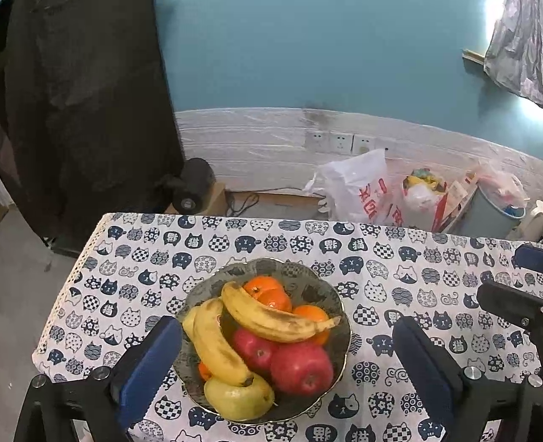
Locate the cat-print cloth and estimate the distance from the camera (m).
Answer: 414,263, 0.42m
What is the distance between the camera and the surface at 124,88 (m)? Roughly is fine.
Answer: 0.60m
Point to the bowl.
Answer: 332,296
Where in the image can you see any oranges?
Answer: 267,290
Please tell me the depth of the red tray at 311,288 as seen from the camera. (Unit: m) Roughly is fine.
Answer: not in frame
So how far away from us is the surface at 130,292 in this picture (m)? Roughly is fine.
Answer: 0.42m
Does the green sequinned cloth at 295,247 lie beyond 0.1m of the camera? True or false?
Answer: no green sequinned cloth visible
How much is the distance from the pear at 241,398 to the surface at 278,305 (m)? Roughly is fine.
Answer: 0.12m
